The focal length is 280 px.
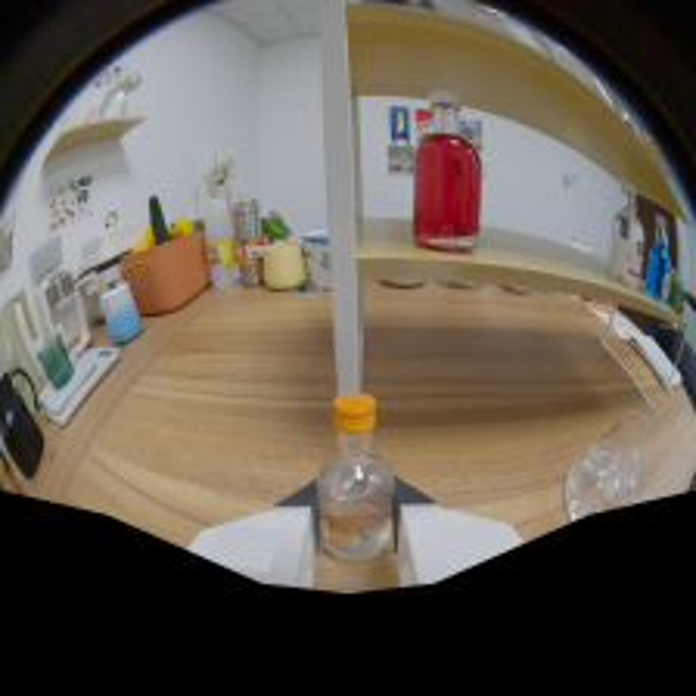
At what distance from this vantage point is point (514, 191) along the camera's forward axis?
4.880 ft

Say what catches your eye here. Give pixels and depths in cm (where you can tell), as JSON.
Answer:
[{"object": "small clear bottle", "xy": [355, 501]}, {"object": "white upright post", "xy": [346, 234], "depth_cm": 11.0}, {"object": "light blue cup", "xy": [119, 315], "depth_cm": 36.3}, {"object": "clear glass", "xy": [610, 470]}, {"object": "orange pot", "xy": [166, 268], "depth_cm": 43.4}, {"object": "wooden shelf", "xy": [498, 256], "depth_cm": 13.0}]

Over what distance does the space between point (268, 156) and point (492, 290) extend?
1823 millimetres

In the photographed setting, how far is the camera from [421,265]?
118 mm

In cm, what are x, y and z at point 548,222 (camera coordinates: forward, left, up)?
(156.0, -163.8, 104.7)

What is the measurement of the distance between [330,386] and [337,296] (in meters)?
0.173

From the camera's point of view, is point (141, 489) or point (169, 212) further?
point (169, 212)

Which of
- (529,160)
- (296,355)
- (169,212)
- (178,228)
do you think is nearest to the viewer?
(296,355)

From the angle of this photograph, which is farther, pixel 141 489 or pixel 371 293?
pixel 371 293

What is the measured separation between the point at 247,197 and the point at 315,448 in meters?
1.815

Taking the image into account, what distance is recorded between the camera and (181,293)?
0.492m

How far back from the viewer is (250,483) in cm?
18.8

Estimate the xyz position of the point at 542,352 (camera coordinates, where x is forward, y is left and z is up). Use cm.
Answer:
(32.6, -28.6, -0.4)

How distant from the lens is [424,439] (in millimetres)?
222

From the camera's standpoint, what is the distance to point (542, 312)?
444 mm

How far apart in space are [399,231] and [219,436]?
0.239 metres

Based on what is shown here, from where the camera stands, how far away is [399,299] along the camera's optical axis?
0.483 metres

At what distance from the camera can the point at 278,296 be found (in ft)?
1.690
